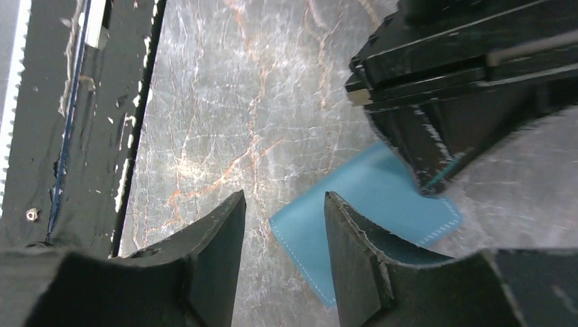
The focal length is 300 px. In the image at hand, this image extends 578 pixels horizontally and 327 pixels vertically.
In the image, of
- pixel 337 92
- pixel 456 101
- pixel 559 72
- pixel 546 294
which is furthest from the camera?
pixel 337 92

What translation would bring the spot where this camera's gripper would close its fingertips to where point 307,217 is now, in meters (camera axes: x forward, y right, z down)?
(0.048, 0.015, 0.019)

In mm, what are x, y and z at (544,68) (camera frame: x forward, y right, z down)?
(86, 75, -28)

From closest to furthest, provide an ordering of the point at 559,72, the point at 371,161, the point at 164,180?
the point at 559,72, the point at 371,161, the point at 164,180

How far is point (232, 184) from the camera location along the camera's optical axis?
0.765 feet

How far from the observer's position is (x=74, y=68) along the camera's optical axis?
248mm

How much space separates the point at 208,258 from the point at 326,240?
129 mm

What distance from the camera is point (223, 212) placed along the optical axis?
110 millimetres

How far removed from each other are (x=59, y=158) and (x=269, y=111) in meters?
0.19

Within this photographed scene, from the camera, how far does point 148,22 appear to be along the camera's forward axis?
9.38 inches

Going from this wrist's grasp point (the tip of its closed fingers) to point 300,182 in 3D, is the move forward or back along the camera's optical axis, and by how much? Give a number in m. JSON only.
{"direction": "forward", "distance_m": 0.075}

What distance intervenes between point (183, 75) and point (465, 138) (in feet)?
0.67

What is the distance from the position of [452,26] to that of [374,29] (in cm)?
13.5

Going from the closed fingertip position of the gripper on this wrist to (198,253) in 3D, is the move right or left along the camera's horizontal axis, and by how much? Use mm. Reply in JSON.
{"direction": "left", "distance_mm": 21}

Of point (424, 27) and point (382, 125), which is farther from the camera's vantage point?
point (382, 125)

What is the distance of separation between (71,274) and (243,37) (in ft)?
0.73

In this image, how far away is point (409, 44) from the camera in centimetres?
9.5

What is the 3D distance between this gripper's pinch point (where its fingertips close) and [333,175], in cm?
6.5

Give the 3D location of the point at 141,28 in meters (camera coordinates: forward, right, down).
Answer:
(0.239, -0.120, -0.112)

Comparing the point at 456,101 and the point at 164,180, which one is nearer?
the point at 456,101

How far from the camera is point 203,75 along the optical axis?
0.764ft

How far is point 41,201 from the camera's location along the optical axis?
0.844ft

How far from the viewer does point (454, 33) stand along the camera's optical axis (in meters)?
0.09

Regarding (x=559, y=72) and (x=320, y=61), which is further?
(x=320, y=61)

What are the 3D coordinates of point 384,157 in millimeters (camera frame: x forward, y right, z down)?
(194, 64, -5)

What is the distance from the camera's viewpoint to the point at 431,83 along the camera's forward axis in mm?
105

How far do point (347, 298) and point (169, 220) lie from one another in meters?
0.19
